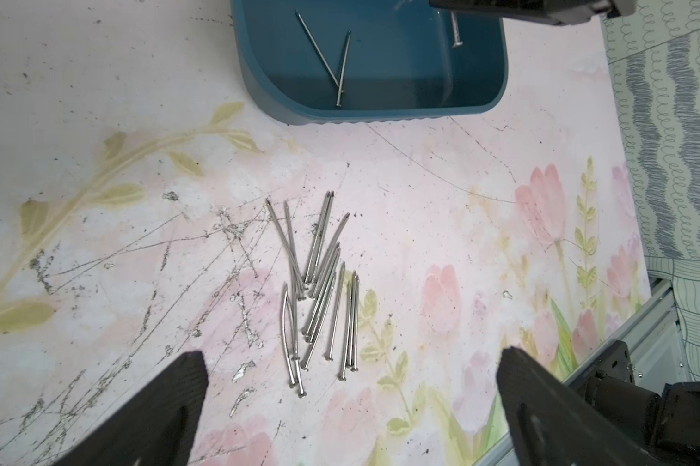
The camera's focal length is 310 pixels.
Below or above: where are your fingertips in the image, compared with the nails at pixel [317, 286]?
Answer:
Below.
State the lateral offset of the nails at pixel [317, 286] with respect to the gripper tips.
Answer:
0.029 meters left.
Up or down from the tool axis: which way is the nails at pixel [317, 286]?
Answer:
Down.
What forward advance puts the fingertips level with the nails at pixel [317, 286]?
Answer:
0.135 meters.
